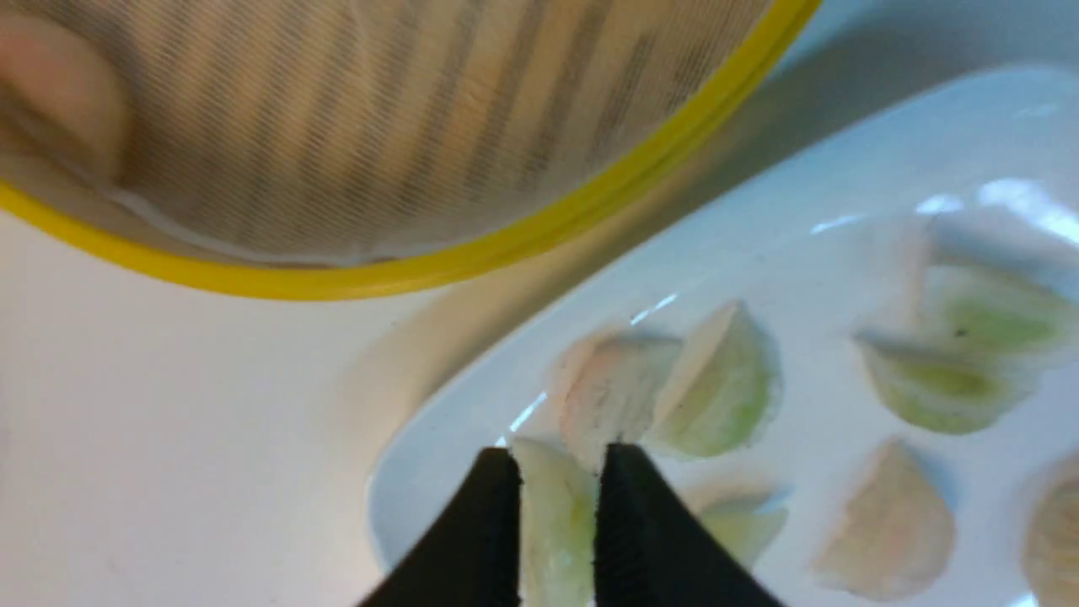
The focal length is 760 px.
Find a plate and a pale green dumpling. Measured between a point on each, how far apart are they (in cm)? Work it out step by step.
Plate: at (957, 165), depth ≈ 18.4 cm
Pale green dumpling: at (721, 414), depth ≈ 21.6 cm
Difference across the image ≈ 8.1 cm
Depth difference = 21.6 - 18.4 = 3.2 cm
Straight-line distance = √(difference across the image² + depth difference²) = √(8.1² + 3.2²) = 8.7 cm
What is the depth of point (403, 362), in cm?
22.8
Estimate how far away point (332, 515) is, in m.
0.240
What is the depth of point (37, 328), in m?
0.236
